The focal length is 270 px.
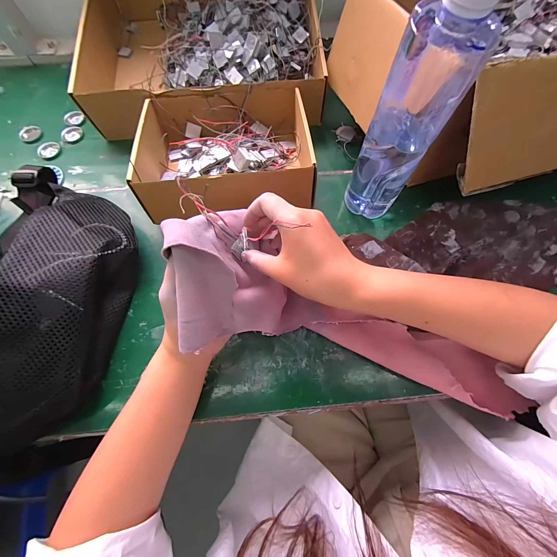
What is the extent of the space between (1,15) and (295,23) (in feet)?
1.566

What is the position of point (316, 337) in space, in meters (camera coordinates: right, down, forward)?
(0.044, 0.067, 0.303)

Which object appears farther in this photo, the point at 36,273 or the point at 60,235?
the point at 60,235

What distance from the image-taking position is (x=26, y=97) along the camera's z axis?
1.613ft

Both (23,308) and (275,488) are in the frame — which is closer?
(23,308)

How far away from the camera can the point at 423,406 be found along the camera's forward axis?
391 mm

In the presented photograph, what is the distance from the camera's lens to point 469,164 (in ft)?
0.879

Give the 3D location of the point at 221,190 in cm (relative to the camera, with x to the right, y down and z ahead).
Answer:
(-6.1, -9.5, 29.5)

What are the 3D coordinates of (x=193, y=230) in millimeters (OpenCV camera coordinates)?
(-67, -38, 220)

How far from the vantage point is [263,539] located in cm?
22.7

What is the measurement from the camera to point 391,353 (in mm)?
279

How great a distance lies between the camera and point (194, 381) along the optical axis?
0.256 meters

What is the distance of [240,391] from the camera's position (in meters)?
0.285

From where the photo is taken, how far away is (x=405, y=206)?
0.364 metres

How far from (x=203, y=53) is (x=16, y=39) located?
347 millimetres

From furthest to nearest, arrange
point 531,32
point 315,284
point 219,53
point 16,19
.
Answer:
1. point 16,19
2. point 219,53
3. point 531,32
4. point 315,284

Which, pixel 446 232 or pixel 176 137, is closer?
pixel 446 232

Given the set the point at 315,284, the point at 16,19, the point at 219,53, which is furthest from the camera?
the point at 16,19

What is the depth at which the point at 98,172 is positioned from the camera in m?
0.420

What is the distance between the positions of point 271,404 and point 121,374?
0.539ft

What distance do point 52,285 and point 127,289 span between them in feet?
0.239

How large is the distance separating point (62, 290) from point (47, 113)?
0.410 m

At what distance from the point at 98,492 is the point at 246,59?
55.7cm
